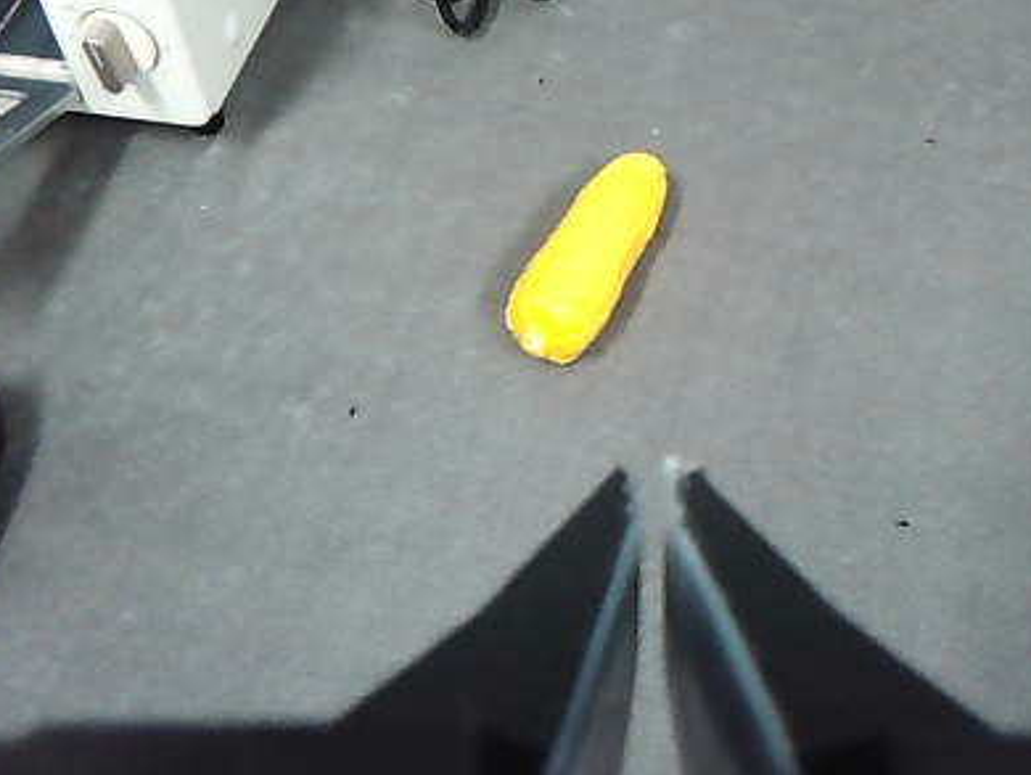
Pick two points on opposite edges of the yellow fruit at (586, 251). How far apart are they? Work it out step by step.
Real size ≈ 4.1 cm
Endpoints: (552, 233), (629, 275)
Size in the image = √((629 − 552)² + (275 − 233)²) = 88 px
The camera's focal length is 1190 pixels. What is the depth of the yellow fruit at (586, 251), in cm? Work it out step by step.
Distance from the camera = focal length × real size / size in the image = 1190 × 4.1 / 88 = 55.4 cm
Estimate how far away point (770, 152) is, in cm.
65.5
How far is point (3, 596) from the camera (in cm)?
46.8
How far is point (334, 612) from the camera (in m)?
0.47
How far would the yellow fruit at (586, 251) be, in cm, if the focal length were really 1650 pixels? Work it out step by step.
Distance from the camera = focal length × real size / size in the image = 1650 × 4.1 / 88 = 76.9 cm
